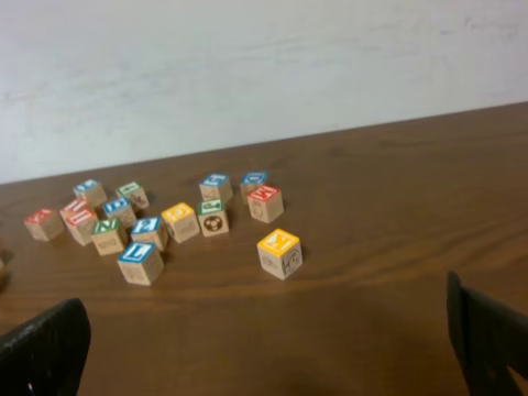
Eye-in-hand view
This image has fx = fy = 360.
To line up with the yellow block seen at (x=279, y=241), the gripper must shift right.
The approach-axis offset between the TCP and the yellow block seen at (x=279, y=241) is 218 mm.
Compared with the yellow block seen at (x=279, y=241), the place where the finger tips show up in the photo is lower.
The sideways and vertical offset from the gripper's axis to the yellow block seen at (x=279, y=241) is 17 mm to the right and 108 mm down.
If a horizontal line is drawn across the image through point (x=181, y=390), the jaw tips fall above it.
